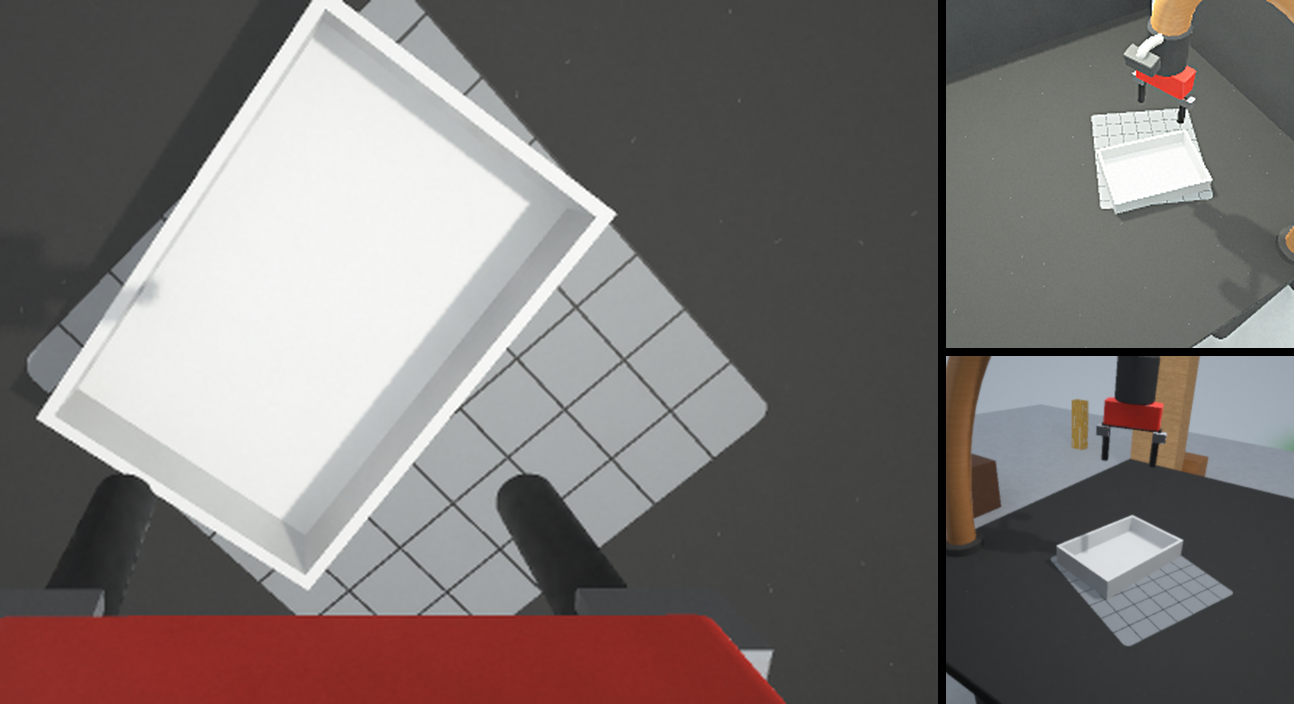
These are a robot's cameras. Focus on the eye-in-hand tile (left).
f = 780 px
- What is the Euclidean distance between the tray at (323, 296) and point (276, 223)? Use inches.
- ~1.7 inches.
- What's the depth to the tray at (323, 296)? Use inches.
- ~15.1 inches.
- Estimate the real-world distance between point (925, 219) and point (887, 153). Use inches.
- ~1.6 inches.
